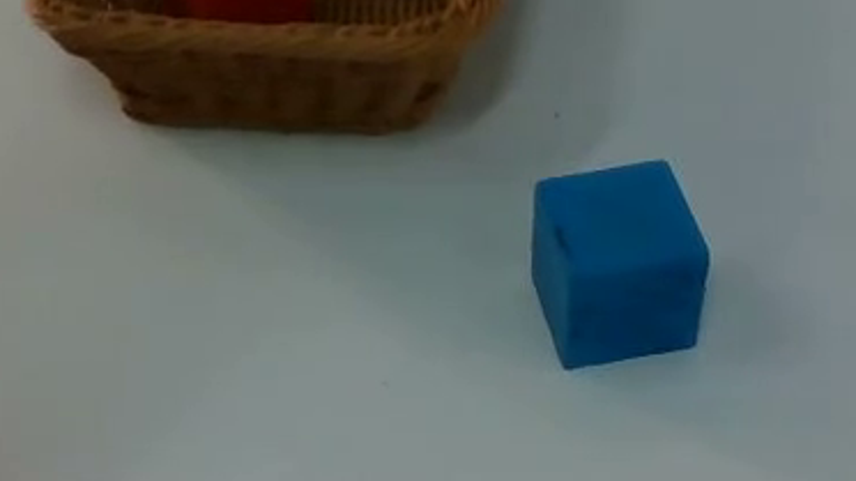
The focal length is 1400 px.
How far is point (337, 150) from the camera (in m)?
0.60
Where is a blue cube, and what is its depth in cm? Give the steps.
Pixel: (622, 261)
Edge pixels: (603, 168), (637, 358)
Size in the image = sqrt((637 - 603)**2 + (358 - 168)**2) = 193 px
Real size ~ 6.9 cm
Distance from the camera = focal length * real size / size in the image = 1400 * 6.9 / 193 = 50.1 cm
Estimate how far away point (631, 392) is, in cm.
49.7
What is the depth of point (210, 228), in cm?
57.1
